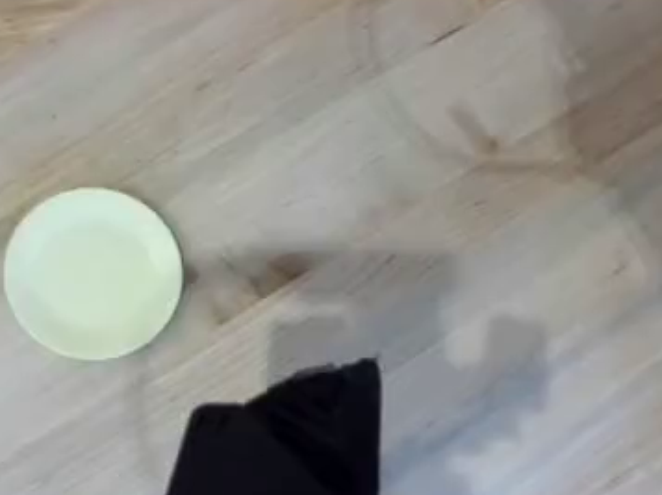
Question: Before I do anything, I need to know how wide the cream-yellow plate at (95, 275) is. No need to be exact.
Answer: ~12 cm.

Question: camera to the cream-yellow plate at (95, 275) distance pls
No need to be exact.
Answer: ~46 cm.

